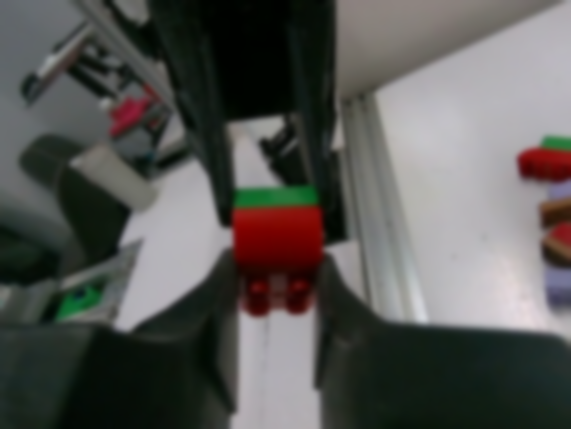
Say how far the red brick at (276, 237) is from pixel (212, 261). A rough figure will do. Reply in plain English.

~54cm

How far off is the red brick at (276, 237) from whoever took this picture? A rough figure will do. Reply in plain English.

The camera is 13cm from the red brick at (276, 237).

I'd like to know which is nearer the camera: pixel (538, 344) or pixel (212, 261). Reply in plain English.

Pixel (538, 344) is in front.

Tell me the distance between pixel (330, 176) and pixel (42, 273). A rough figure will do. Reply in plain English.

approx 315cm

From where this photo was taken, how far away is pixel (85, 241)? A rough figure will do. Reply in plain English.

It's about 168cm away.

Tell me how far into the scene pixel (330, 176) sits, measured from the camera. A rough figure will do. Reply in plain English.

Roughly 13cm from the viewpoint.

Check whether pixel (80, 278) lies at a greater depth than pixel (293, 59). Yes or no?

Yes.

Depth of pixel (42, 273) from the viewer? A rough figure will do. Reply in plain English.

Its depth is about 267cm.

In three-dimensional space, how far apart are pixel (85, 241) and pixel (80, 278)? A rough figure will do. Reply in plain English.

approx 94cm

